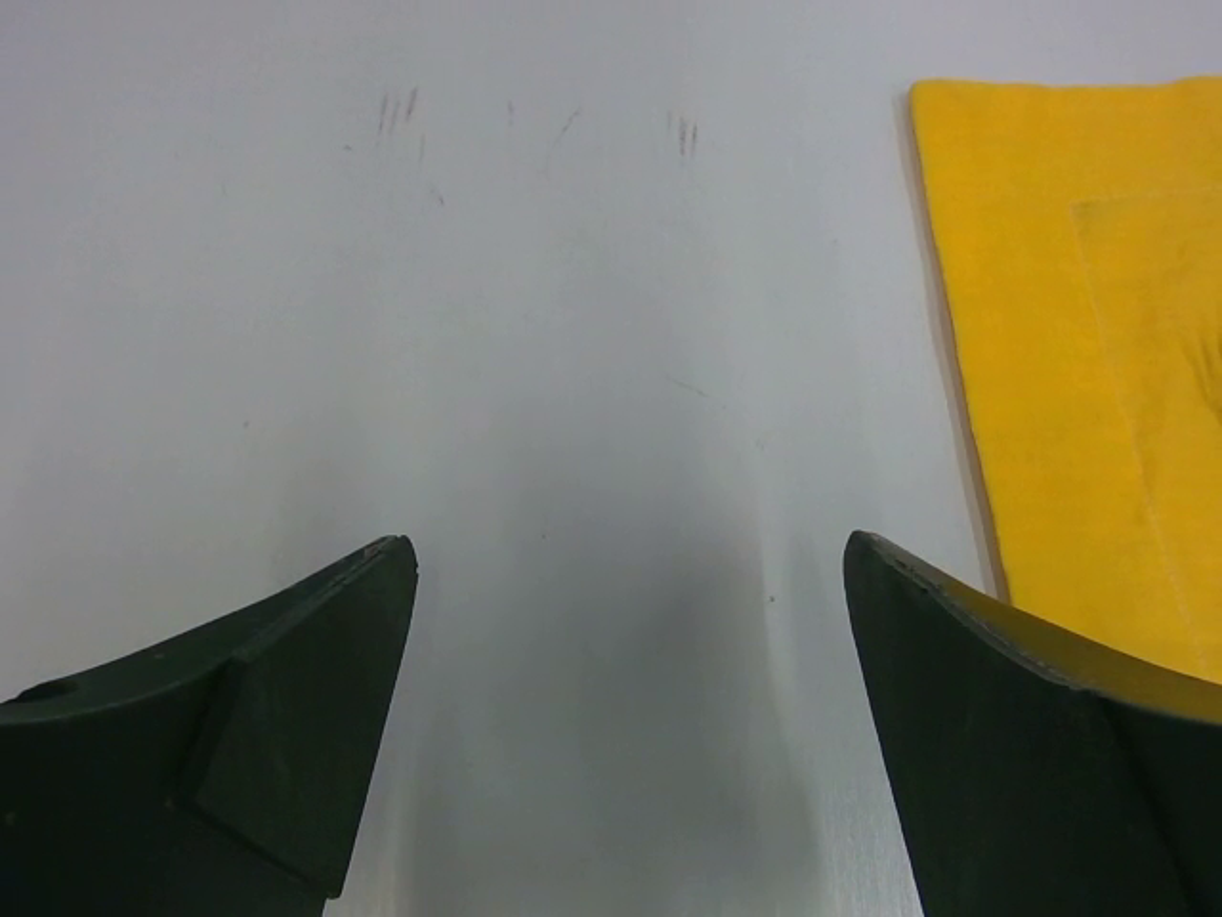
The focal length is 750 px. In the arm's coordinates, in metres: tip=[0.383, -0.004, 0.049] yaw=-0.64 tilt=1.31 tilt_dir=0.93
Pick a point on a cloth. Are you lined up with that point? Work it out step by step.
Cloth: pixel (1089, 363)
Spot straight below the gripper: (624, 595)
Error right in the picture ≈ 0.124 m
Error up in the picture ≈ 0.063 m
Picture right, in the arm's axes = (cos(yaw), sin(yaw)) = (cos(-0.64), sin(-0.64)) = (0.802, -0.597)
Picture up, in the arm's axes = (-sin(yaw), cos(yaw)) = (0.597, 0.802)
Move = error right × picture right + error up × picture up = 0.124 × (0.802, -0.597) + 0.063 × (0.597, 0.802) = (0.137, -0.024) m
Target = tip + move = (0.383, -0.004) + (0.137, -0.024) = (0.520, -0.028) m
Length of the move = √(0.137² + (-0.024)²) = 0.139 m
Lined up (within 0.02 m)? 0.139 ≥ 0.02, so no
